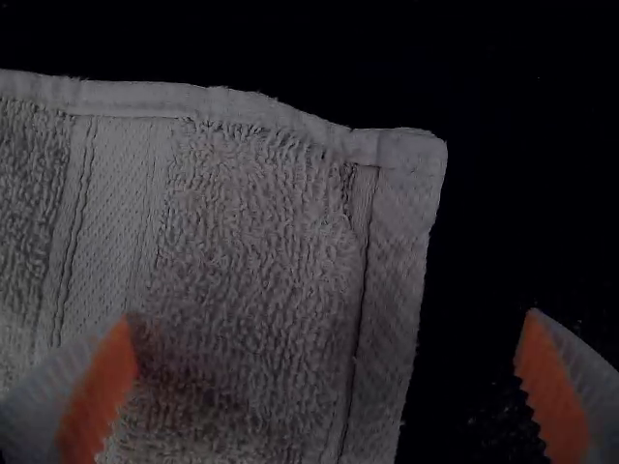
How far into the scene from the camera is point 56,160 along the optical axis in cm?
13.7

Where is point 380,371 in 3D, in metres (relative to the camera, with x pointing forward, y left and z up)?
(0.135, -0.017, -0.034)

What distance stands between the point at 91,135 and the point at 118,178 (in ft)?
0.051

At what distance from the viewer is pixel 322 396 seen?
136 mm

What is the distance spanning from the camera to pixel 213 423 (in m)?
0.138

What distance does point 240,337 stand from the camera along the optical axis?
0.136 meters

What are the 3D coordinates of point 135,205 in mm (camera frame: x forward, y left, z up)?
(139, 50, 10)

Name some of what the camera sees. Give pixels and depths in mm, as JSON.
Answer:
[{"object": "towel", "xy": [251, 261], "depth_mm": 137}]

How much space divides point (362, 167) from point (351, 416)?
2.57 inches

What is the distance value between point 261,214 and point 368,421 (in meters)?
0.062

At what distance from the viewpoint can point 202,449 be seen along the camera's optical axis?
0.451 ft

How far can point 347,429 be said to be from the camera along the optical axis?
0.136 metres

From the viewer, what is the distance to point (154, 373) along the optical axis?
140 millimetres

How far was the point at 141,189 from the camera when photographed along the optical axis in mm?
139

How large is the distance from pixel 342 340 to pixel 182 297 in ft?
0.143
